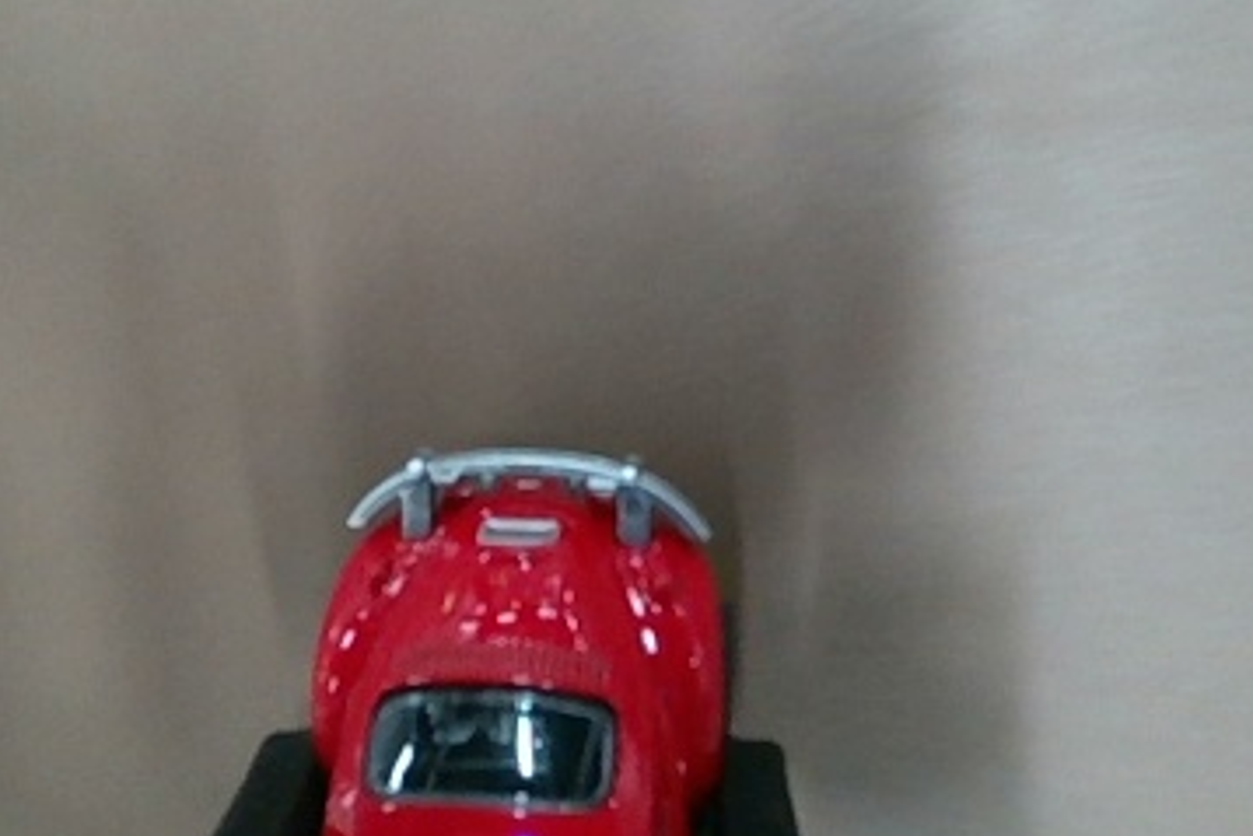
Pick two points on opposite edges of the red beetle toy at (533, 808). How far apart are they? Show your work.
Physical size ≈ 4.0 cm
Endpoints: (327, 808), (708, 808)
Apparent size = 708 - 327 = 381 px
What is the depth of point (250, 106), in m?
0.157
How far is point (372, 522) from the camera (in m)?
0.156
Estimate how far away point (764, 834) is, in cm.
13.4
